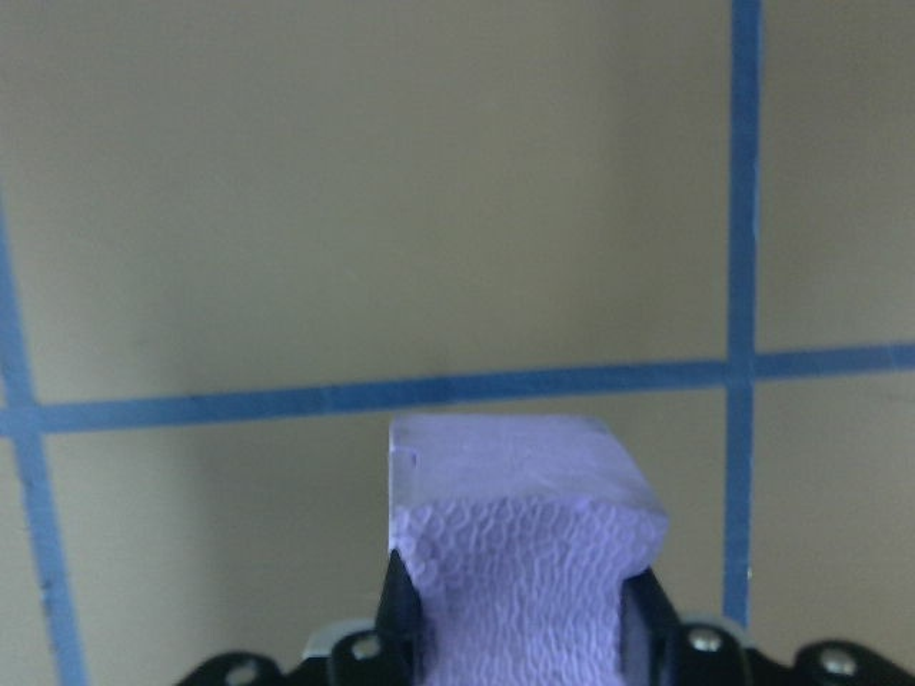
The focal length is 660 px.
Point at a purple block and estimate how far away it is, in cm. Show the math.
Location: (525, 518)
Endpoints: (398, 550), (658, 550)
Size in pixels = 658 - 398 = 260 px
Actual size ≈ 5.3 cm
Depth = focal length · actual size / size in pixels = 660 · 5.3 / 260 = 13.5 cm
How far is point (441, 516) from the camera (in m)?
0.13
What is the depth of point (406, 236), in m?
0.21
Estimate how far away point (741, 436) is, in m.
0.23
